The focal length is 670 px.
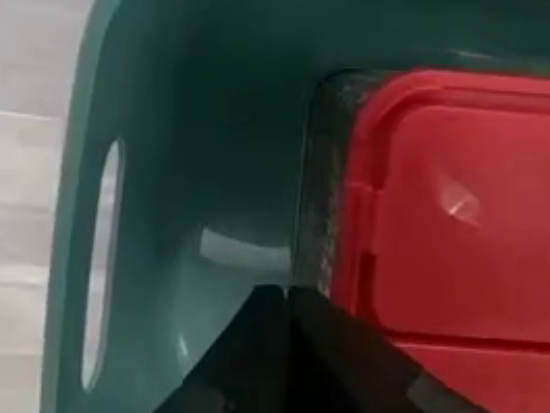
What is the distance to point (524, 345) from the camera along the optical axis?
107 mm

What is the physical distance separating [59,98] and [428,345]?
4.68 inches

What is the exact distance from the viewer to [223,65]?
171 mm

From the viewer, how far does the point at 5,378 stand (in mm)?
192

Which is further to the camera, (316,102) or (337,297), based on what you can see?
(316,102)

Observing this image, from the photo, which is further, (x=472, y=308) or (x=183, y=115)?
(x=183, y=115)

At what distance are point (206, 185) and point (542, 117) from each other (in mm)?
98

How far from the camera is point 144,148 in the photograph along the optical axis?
0.551ft

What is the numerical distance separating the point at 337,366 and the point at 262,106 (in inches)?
4.28

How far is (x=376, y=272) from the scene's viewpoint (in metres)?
0.103

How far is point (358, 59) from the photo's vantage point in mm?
174

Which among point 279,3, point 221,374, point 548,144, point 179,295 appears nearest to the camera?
point 221,374

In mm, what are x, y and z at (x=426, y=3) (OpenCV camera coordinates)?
(37, -51, 171)

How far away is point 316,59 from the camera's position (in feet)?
0.570

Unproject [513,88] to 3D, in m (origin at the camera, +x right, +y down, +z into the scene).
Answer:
(0.035, -0.017, 0.101)

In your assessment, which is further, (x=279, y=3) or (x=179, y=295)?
(x=179, y=295)

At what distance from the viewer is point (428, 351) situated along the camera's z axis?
0.348 ft

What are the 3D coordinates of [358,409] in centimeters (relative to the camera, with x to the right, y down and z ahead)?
(0.8, 2.0, 6.7)

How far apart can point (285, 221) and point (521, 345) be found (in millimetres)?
87

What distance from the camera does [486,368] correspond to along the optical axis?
107mm

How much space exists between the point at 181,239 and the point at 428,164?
96mm

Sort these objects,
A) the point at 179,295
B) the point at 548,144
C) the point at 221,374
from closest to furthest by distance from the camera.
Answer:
the point at 221,374
the point at 548,144
the point at 179,295
